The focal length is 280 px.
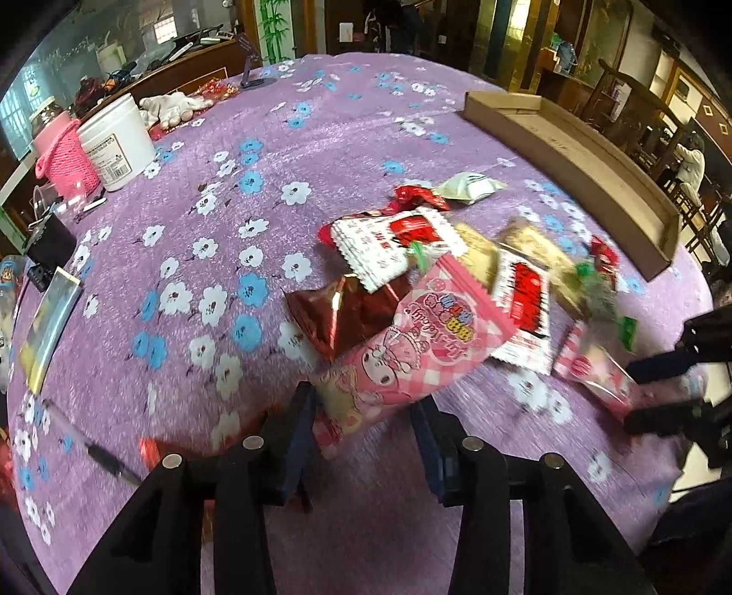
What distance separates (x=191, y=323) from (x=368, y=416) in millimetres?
114

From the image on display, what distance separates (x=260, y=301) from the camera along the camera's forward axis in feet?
0.50

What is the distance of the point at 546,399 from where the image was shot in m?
0.12

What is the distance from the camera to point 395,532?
97mm

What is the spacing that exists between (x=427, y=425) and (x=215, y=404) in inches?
4.05

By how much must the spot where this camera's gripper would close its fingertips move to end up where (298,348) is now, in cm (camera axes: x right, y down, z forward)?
(-3.2, -1.8, 0.9)

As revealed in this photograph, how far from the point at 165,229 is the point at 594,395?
32.6 cm

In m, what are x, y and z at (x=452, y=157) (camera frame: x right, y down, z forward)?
(0.086, -0.150, 0.226)

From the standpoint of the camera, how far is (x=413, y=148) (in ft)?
0.75

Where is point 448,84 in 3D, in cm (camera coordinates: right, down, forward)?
(15.6, -41.7, 36.2)

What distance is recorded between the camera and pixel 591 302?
0.14 meters

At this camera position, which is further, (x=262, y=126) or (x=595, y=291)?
(x=262, y=126)

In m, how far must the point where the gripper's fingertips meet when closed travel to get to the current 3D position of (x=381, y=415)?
0.03

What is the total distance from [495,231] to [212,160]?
26.7cm

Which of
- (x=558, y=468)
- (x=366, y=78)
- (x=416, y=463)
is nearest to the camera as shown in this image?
(x=558, y=468)

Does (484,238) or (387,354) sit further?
(484,238)

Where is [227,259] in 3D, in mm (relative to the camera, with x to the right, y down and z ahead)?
(-87, -36, 165)

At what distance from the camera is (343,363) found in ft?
0.37

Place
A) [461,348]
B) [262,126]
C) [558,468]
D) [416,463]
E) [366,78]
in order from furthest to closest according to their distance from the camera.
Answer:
[366,78], [262,126], [416,463], [461,348], [558,468]

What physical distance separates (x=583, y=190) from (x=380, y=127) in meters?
0.22

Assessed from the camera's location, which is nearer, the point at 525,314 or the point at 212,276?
the point at 525,314

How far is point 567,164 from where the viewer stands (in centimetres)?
19.5

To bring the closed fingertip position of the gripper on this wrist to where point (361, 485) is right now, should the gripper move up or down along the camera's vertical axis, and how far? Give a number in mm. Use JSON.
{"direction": "down", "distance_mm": 41}

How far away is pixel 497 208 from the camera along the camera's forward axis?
194 mm

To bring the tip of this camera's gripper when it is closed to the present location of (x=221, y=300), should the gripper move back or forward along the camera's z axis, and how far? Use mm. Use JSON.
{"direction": "forward", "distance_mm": 20}

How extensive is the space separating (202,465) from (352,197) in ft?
0.61

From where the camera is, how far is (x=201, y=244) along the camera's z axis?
170 mm
